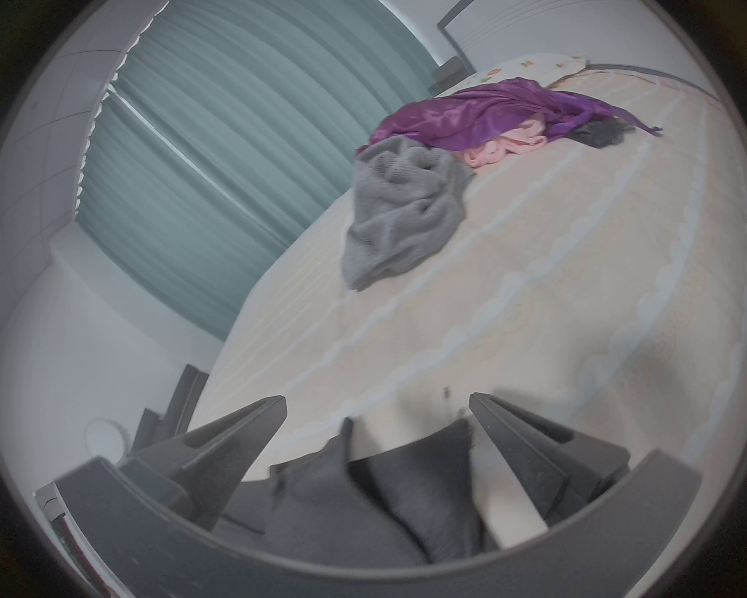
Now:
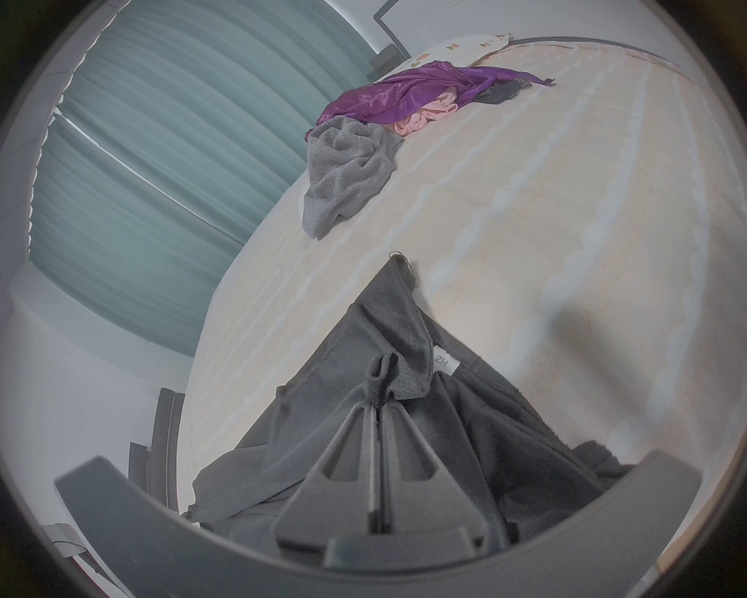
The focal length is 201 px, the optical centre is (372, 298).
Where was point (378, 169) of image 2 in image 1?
[443, 218]
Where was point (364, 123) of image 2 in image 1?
[429, 147]
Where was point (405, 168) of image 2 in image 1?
[479, 222]
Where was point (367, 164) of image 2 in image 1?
[429, 212]
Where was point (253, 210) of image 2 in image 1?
[303, 214]
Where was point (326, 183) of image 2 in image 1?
[373, 228]
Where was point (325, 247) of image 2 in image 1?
[363, 310]
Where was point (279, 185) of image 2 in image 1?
[331, 192]
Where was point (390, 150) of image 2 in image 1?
[458, 188]
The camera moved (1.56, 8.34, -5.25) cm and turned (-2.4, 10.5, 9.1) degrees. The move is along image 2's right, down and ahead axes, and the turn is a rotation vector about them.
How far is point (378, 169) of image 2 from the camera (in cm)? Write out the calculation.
Same point in image 1: (443, 218)
Lens distortion: too large to triangulate
Depth ~ 25.9 cm
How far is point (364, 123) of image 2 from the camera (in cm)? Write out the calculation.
Same point in image 1: (429, 147)
Lens distortion: too large to triangulate
Depth ~ 28.8 cm
